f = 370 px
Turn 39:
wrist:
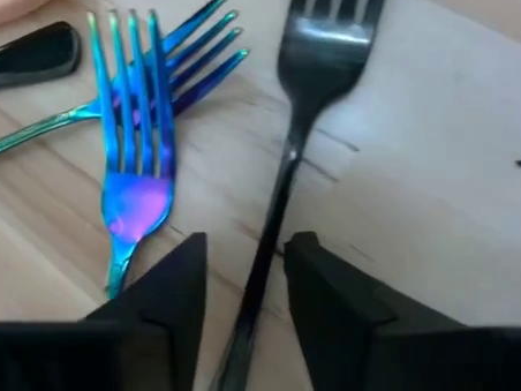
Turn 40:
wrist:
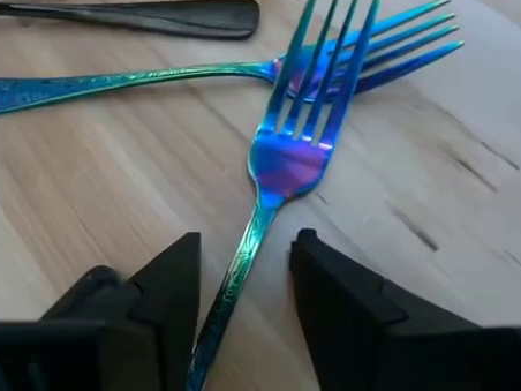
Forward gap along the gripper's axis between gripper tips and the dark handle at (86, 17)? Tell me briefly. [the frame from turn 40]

4.4 centimeters.

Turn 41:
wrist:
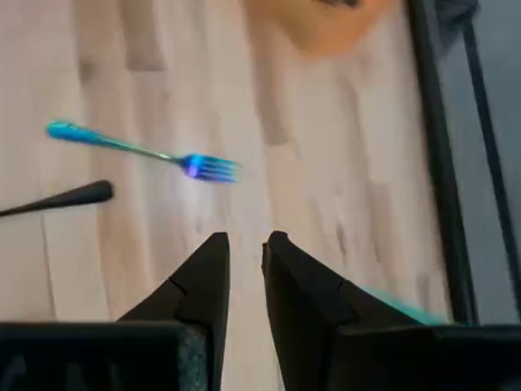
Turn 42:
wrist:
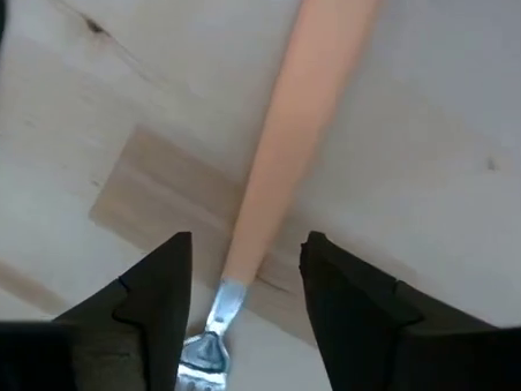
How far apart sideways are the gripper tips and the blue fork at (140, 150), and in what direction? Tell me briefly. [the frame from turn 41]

About 7.8 centimeters to the left.

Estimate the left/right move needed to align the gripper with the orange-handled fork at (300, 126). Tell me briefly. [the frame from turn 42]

Estimate: 1.6 centimeters to the right.

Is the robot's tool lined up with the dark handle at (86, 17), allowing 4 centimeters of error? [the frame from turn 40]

no

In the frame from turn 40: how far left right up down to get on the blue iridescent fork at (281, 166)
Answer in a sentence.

The offset is 1.0 centimeters to the right and 2.4 centimeters up.

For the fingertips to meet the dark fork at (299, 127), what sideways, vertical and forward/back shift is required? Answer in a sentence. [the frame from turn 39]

Travel 1.3 centimeters to the right, 3.6 centimeters up and 0.0 centimeters forward.

